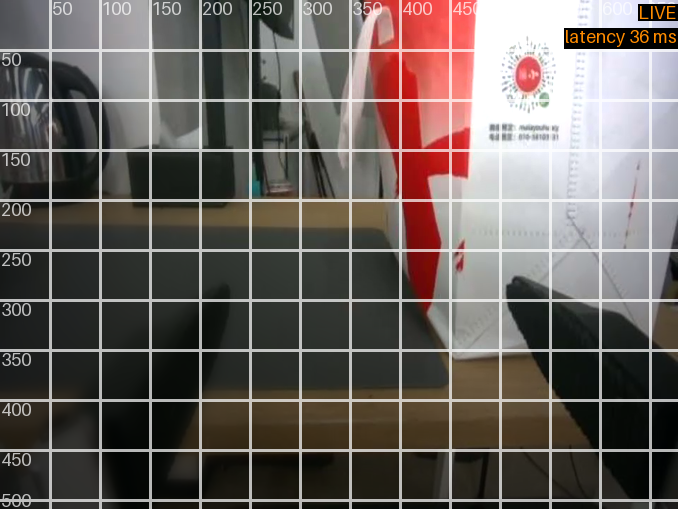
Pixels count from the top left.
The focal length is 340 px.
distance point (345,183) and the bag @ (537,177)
Roughly 2.775 m in a straight line.
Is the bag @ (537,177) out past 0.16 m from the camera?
Yes
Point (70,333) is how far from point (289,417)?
I get 0.249 m.
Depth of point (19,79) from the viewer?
About 0.688 m.
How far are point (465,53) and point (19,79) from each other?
That's roughly 0.855 m.
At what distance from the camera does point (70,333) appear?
I'd say 0.346 m.
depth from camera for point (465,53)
Maybe 0.275 m.
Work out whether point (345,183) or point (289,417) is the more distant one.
The farther one is point (345,183).
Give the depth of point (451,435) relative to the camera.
Roughly 0.263 m.
